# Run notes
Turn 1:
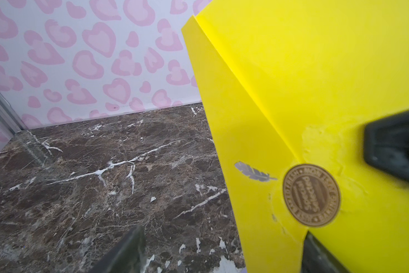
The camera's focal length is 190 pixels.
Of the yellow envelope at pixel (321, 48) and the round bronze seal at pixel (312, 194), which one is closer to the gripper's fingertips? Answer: the round bronze seal
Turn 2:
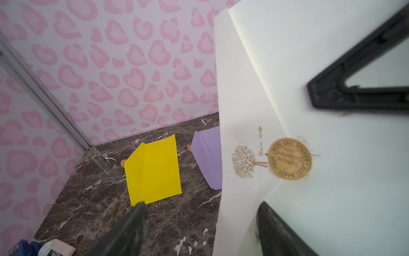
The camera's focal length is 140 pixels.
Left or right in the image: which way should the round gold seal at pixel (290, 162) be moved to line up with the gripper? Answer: left
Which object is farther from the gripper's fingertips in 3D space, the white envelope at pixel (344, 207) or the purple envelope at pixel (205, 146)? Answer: the purple envelope
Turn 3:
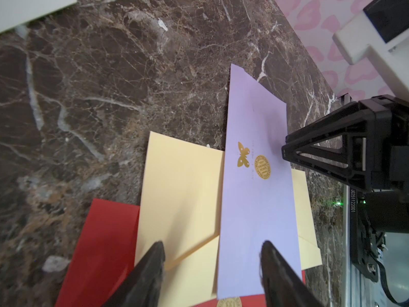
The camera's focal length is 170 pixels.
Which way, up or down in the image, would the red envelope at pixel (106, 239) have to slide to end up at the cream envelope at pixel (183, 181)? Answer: up
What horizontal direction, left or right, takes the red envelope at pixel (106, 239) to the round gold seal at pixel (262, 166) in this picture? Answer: right
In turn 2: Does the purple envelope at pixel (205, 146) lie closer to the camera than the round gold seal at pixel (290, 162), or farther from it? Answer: farther
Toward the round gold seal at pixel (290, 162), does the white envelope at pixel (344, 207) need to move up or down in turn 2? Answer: up
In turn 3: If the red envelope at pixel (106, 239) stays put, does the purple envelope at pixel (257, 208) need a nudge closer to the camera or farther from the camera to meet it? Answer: closer
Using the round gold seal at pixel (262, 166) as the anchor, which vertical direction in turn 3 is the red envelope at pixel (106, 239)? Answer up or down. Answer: down
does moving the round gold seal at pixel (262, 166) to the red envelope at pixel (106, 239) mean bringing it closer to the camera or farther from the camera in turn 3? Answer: closer
